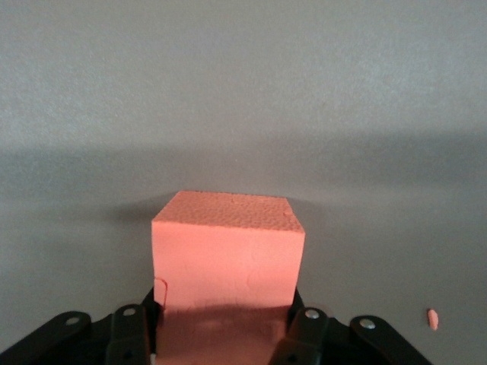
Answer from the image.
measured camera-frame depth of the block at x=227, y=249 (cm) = 12
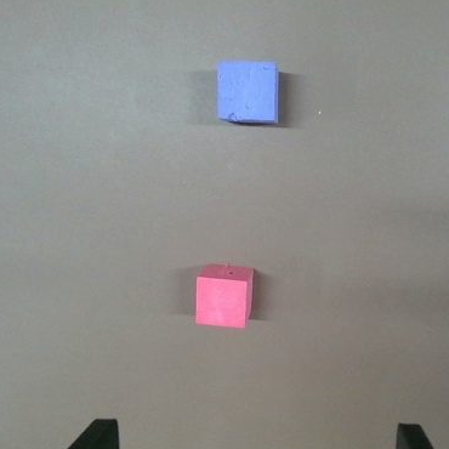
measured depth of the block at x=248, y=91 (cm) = 50
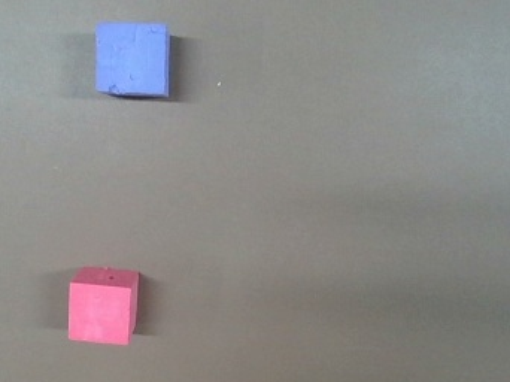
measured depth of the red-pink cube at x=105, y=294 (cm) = 56
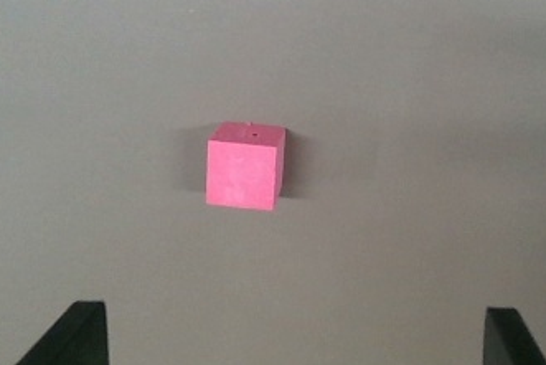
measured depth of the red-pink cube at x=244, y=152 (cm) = 55
